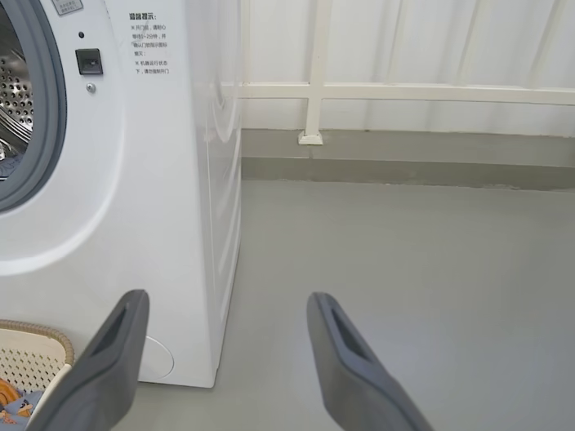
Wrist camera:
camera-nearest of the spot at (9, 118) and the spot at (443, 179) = The spot at (9, 118)
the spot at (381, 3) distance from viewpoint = 106.5 centimeters
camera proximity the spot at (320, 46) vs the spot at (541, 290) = The spot at (541, 290)
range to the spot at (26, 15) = 30.3 centimeters
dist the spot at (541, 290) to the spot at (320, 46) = 70.9 centimeters
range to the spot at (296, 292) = 75.9 centimeters
